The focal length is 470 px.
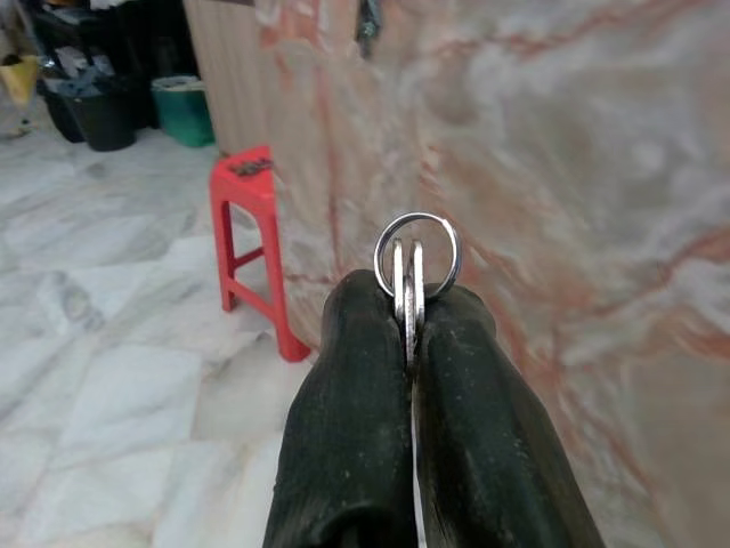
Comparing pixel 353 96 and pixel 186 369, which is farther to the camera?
pixel 186 369

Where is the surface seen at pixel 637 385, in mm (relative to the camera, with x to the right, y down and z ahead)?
(261, 107, 434)

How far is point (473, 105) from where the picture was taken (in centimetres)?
42.8

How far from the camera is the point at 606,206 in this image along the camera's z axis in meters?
0.384

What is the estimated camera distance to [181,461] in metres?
0.906

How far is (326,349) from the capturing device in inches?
2.85

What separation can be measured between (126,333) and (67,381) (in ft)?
0.560

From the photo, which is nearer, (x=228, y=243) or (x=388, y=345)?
(x=388, y=345)

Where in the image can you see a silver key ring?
(418,252)

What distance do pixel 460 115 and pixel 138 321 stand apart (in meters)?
1.094

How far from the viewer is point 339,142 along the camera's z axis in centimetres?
57.4

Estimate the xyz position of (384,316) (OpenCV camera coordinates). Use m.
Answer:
(0.003, 0.007, 0.079)

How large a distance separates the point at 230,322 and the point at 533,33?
1024 millimetres

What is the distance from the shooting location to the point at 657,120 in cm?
33.3

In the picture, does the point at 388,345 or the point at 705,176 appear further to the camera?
the point at 705,176

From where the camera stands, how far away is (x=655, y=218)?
36.2 cm

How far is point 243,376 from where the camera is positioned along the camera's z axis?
1.063 m

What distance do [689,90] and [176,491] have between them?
972mm
